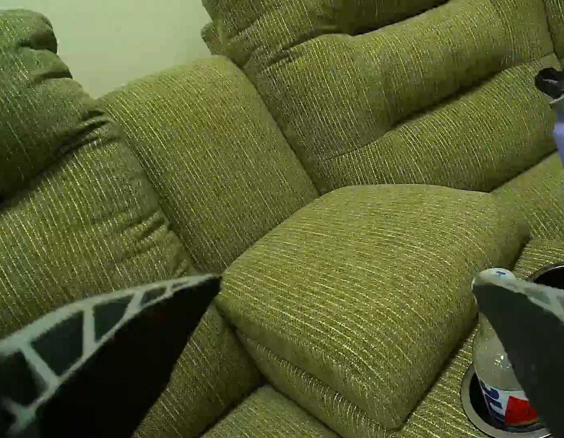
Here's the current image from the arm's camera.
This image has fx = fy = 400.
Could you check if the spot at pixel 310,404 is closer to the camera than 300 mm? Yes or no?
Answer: no
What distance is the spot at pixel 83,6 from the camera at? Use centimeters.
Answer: roughly 85.2 cm
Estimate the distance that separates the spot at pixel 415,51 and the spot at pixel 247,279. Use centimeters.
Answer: roughly 54.3 cm
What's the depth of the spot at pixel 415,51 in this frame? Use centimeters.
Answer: roughly 72.3 cm
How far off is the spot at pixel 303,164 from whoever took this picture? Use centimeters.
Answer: roughly 80.4 cm
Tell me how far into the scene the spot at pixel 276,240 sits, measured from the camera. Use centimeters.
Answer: roughly 59.7 cm
